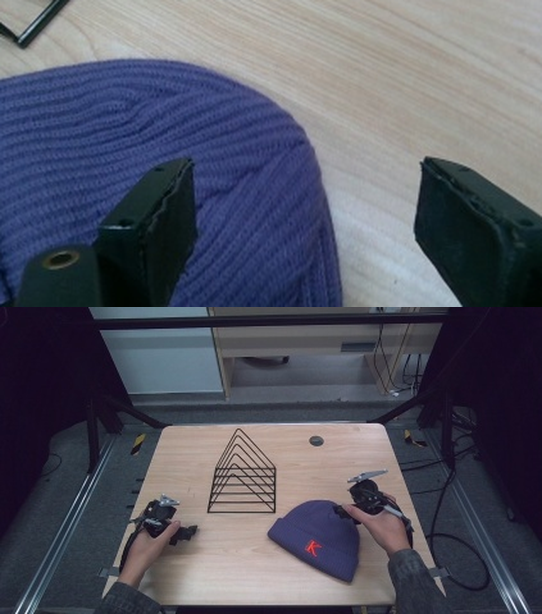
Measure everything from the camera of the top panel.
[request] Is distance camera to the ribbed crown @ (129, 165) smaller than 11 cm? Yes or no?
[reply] No
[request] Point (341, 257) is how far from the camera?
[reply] Around 15.5 cm
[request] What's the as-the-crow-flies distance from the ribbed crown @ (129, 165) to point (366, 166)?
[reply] Around 10.5 cm
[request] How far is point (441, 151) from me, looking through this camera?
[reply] Around 16.6 cm
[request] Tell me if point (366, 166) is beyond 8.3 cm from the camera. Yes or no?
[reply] Yes
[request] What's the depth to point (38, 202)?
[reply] Around 15.1 cm
